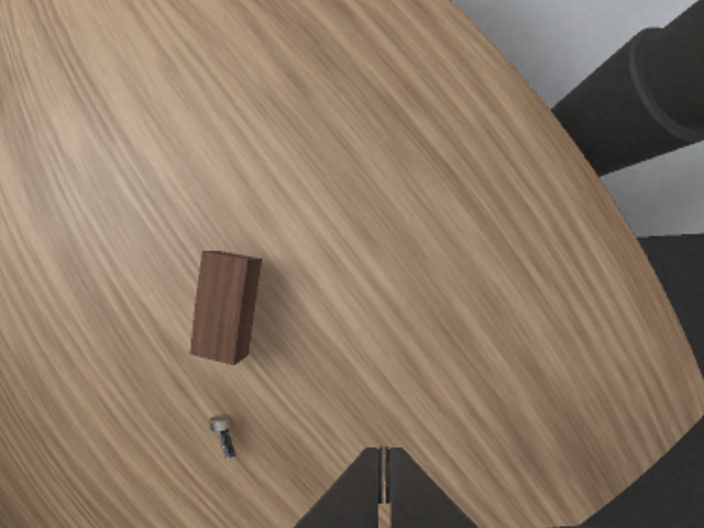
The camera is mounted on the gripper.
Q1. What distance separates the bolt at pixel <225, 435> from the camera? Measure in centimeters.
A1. 23.6

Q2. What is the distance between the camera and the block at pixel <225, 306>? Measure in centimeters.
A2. 21.7

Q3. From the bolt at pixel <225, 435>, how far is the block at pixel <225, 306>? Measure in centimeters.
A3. 8.9

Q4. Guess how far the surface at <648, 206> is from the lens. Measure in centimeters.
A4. 55.7

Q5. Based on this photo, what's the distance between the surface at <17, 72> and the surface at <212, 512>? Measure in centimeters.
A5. 42.1

